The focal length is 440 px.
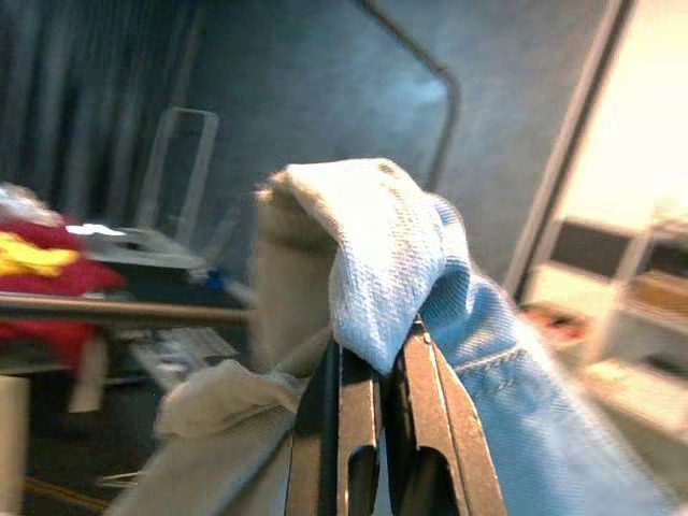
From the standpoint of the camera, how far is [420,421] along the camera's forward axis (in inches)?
2.72

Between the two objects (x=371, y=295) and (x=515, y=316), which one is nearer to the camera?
(x=371, y=295)

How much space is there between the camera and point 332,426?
0.227 feet

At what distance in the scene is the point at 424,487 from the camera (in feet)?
0.222

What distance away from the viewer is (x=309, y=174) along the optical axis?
11.6 cm

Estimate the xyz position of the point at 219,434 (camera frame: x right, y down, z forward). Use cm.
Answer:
(-3.5, 4.9, 11.9)

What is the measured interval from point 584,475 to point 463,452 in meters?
0.063

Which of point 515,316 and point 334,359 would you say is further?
point 515,316

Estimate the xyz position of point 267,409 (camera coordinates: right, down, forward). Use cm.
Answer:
(-2.0, 3.9, 11.2)

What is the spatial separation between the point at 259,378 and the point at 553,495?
77mm

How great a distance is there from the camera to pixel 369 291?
0.269 feet

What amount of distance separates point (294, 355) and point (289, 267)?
1.10 inches

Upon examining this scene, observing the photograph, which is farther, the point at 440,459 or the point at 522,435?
the point at 522,435

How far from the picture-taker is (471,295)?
0.113 meters

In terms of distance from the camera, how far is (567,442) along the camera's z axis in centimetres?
10.9

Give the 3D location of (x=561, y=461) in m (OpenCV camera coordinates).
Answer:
(0.053, 0.051, 0.107)

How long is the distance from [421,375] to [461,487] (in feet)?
0.061

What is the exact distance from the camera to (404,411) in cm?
7.3

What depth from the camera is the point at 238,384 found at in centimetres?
11.4

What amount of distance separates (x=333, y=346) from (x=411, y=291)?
1.9cm
